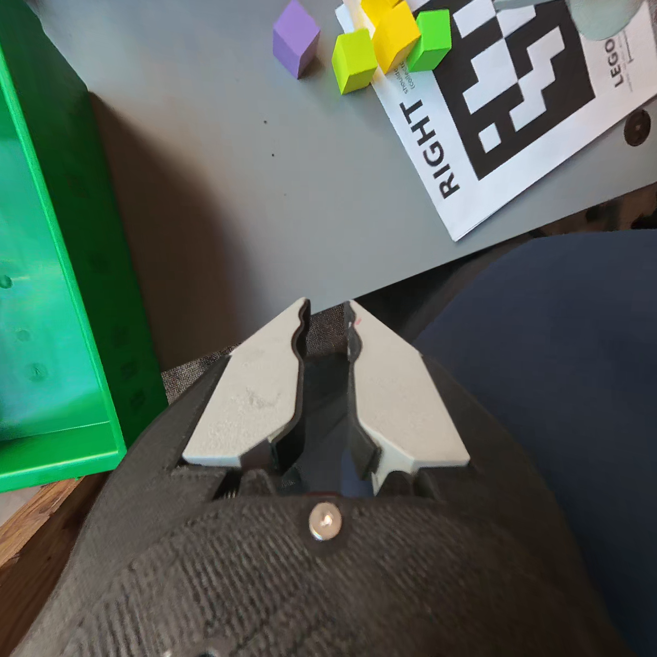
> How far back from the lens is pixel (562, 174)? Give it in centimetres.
29.4 centimetres
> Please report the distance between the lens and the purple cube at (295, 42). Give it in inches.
8.0 inches
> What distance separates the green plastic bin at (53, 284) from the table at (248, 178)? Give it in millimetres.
181 millimetres
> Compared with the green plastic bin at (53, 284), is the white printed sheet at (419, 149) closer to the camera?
no
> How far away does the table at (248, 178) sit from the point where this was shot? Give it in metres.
0.238 metres
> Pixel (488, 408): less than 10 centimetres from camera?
no
